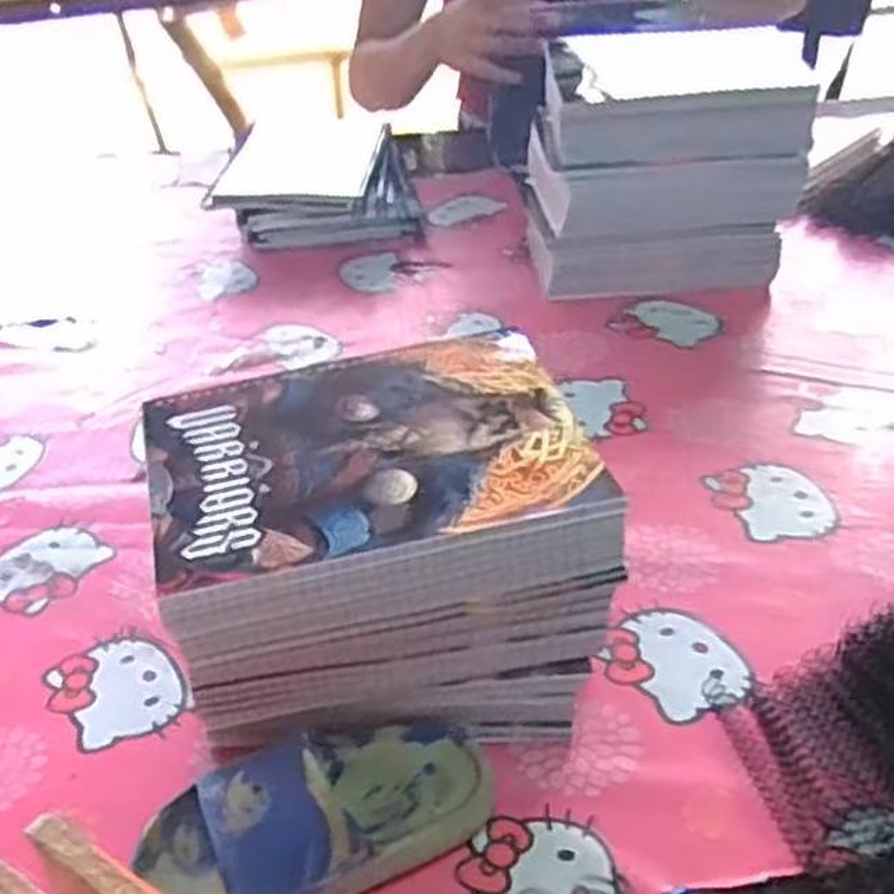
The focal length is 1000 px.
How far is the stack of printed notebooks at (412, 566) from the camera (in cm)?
51.2
